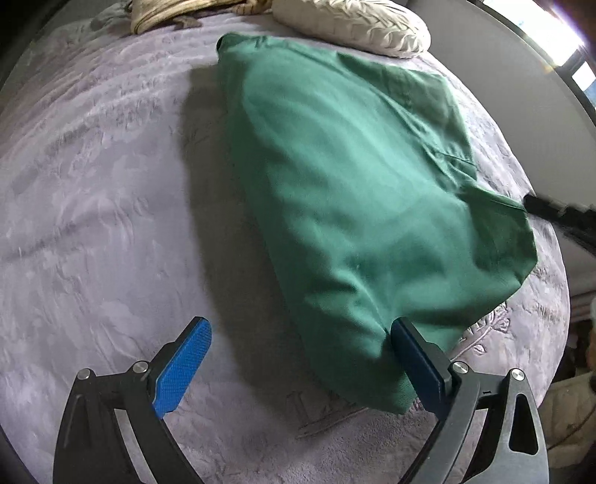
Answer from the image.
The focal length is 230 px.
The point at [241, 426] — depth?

Maybe 136mm.

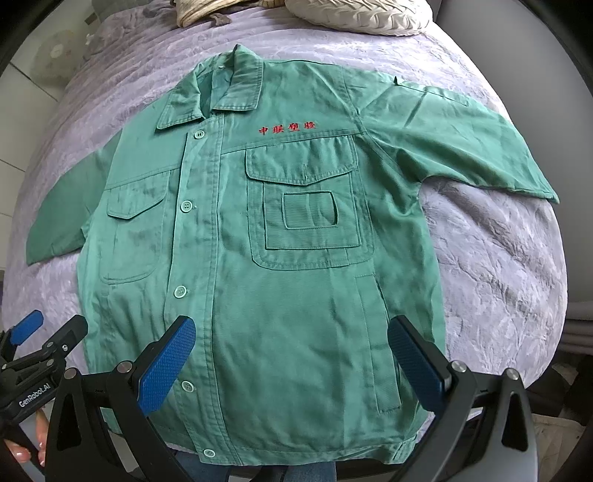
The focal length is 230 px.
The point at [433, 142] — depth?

Maybe 244mm.

